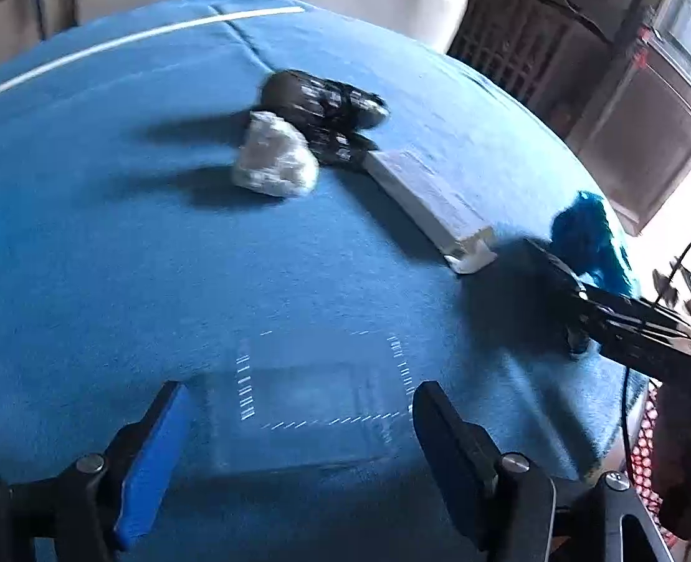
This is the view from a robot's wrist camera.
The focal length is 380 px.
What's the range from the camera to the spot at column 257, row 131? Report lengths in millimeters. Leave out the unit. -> 226
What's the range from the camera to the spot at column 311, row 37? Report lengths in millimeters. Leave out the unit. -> 491
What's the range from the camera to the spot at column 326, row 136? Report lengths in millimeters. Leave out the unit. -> 291
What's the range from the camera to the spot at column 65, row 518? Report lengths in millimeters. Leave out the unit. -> 48
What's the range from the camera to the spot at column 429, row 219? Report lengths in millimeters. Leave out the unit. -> 263
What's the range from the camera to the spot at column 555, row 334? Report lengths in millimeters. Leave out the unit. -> 254
